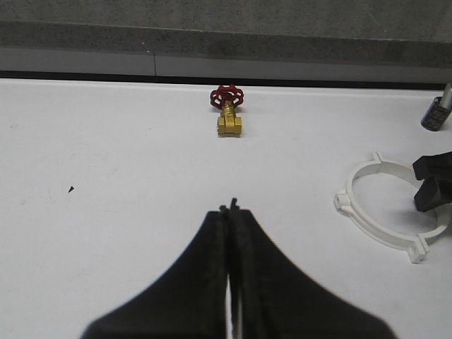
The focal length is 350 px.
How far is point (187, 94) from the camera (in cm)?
57.2
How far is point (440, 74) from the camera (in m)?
0.617
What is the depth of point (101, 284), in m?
0.336
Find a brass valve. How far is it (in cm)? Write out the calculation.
Location: (227, 98)
Endpoints: (227, 86), (227, 135)
Span in the image = 135 - 86 = 49 px
Actual span: about 7.5 cm
Distance = focal length * actual span / span in the image = 350 * 7.5 / 49 = 53.6 cm
